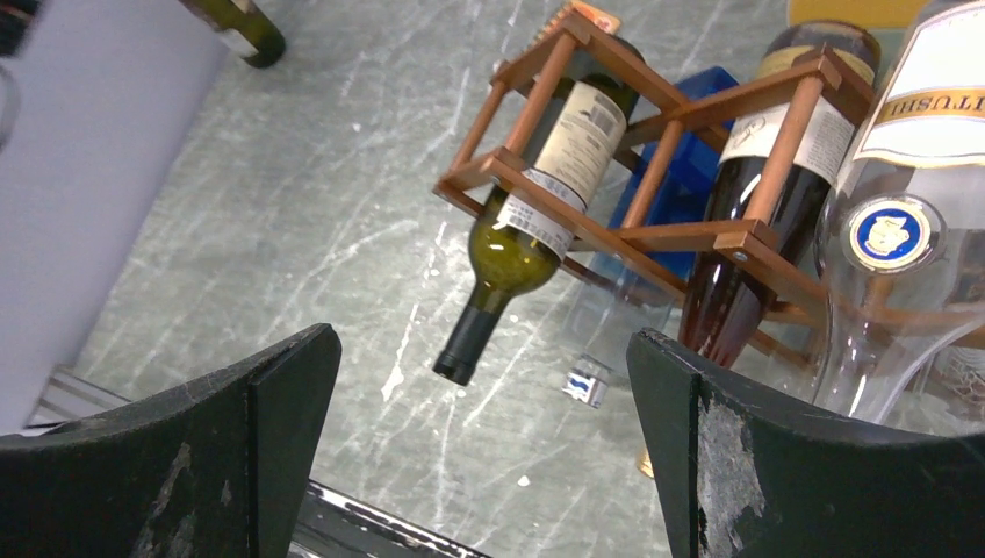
After a quarter turn to the right, which edge would the dark bottle at (726, 301) be closer to, the top or bottom?

bottom

Gripper yanks the dark bottle at (726, 301) sideways, camera view: which way does it go, right or left?

left

